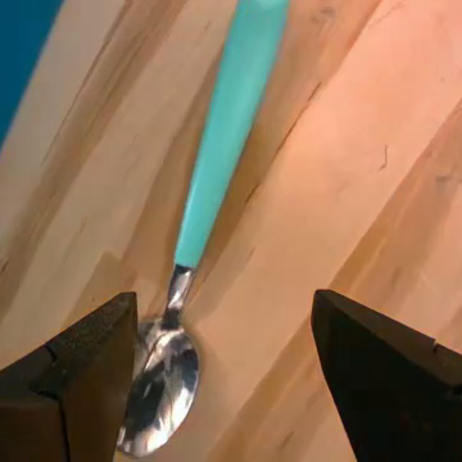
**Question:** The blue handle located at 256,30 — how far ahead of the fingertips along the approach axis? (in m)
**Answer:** 0.07

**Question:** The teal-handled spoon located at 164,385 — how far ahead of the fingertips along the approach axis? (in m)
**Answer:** 0.04

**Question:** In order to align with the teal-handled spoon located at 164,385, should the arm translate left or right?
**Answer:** left

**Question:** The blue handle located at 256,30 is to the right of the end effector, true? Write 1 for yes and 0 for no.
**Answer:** 1

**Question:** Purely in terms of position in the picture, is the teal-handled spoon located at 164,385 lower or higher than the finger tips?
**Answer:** lower

